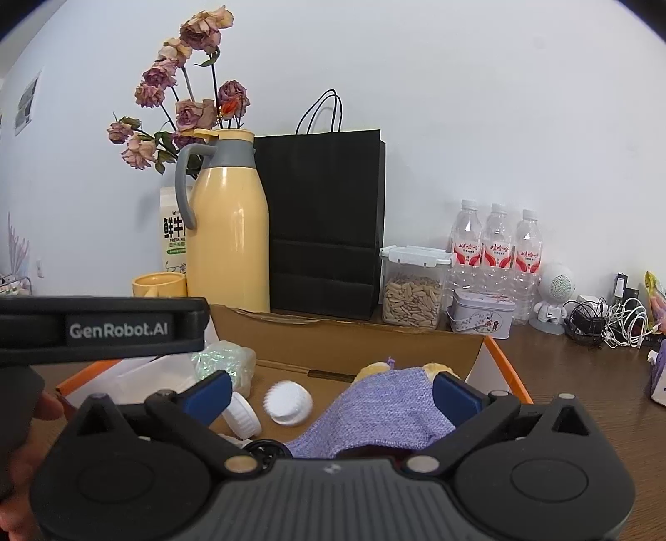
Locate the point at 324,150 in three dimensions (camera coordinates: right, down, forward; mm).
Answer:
(-17, -261, 493)

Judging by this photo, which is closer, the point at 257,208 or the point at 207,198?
the point at 207,198

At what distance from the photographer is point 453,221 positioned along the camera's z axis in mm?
567

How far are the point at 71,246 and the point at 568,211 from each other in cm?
159.4

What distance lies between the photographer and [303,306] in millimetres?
569

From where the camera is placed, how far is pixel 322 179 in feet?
1.663

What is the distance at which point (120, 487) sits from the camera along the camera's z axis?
0.040m

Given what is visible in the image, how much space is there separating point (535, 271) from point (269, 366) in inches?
19.51

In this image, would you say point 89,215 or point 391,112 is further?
point 89,215

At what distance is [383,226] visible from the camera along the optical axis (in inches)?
21.97

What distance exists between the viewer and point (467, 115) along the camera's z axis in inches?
19.59

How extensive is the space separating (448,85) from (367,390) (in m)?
0.607

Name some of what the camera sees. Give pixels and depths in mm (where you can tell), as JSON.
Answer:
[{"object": "glittery clear bag", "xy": [227, 362]}, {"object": "black cable coil", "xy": [262, 450]}, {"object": "purple knit cloth", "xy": [387, 408], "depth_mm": 189}]

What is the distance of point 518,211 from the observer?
1.717ft

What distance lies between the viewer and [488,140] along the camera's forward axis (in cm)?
50.1

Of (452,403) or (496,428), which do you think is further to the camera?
(452,403)

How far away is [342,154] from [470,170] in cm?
26.0

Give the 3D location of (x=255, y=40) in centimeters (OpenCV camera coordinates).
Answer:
(-19.2, -63.9, 54.2)
